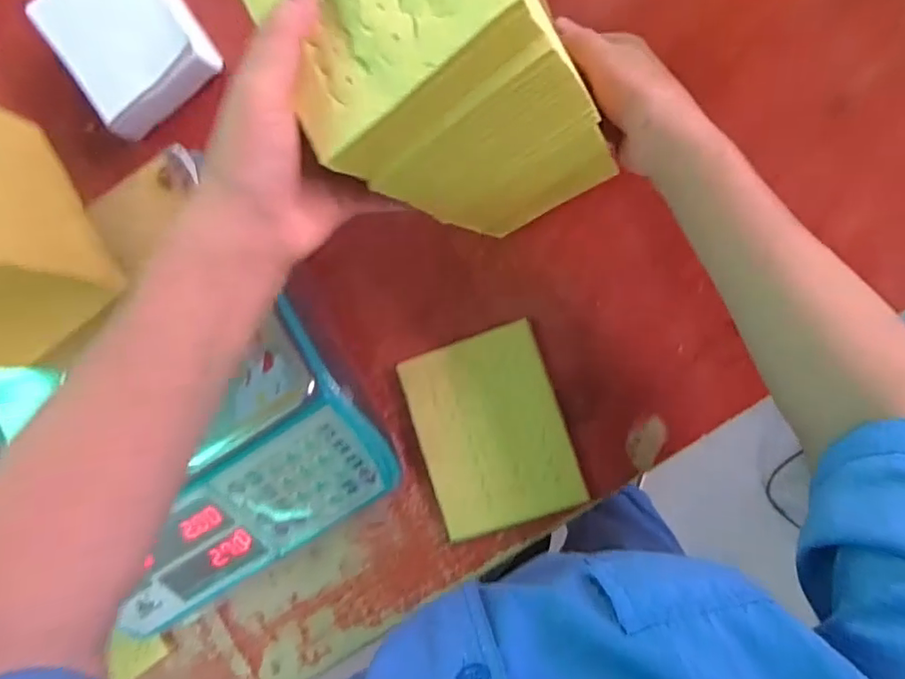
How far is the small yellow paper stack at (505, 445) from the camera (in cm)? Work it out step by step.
Edges: (461, 340), (522, 523)
True span: about 16.6 cm
Apparent span = sqrt((522 - 461)^2 + (523 - 340)^2) = 193 px
Focal length: about 570 px
Distance = focal length * true span / apparent span = 570 * 16.6 / 193 = 49.0 cm
